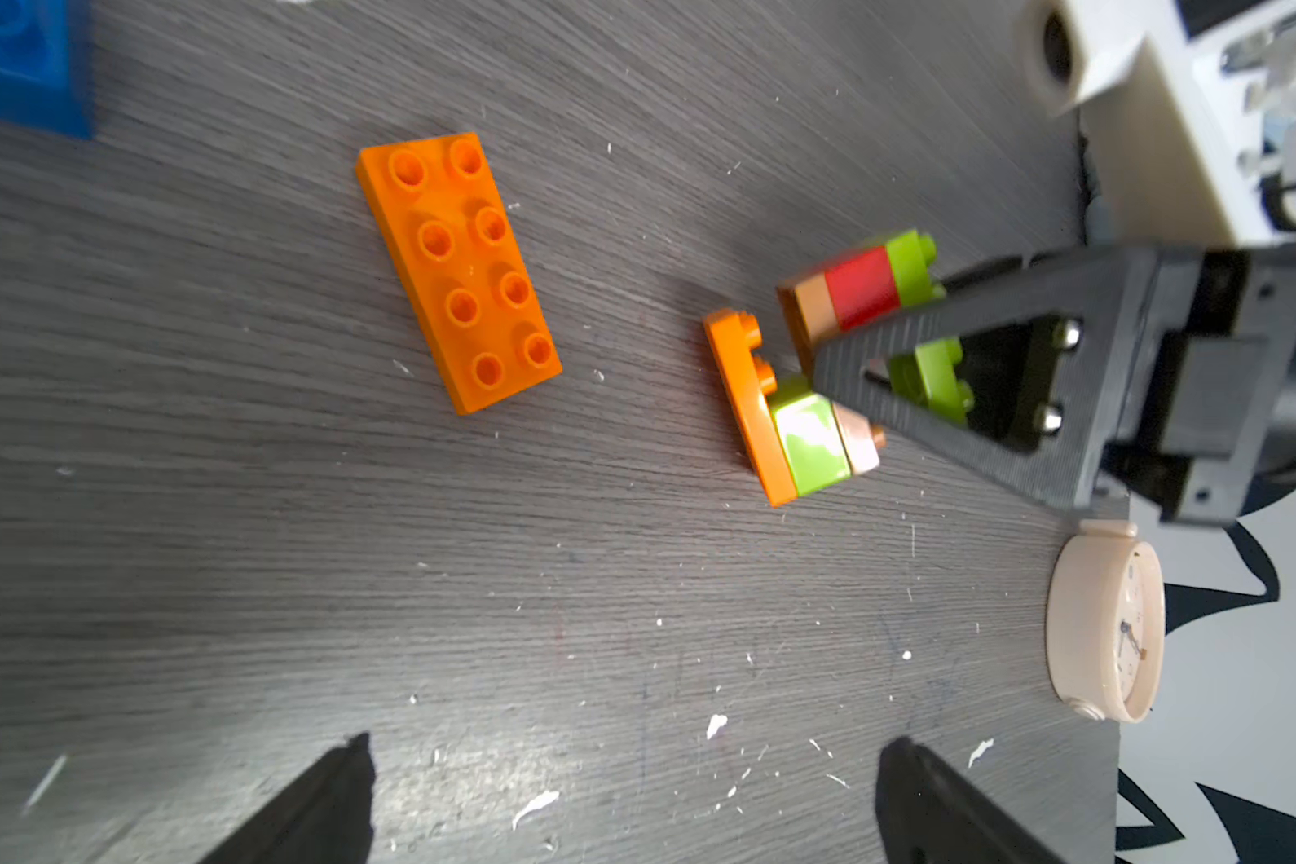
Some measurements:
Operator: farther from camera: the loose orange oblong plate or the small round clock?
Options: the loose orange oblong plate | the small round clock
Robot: the small round clock
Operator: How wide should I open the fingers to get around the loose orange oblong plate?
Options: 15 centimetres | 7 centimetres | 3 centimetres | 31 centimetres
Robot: 3 centimetres
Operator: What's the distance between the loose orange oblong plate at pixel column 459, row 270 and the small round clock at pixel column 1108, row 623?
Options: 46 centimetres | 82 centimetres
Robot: 46 centimetres
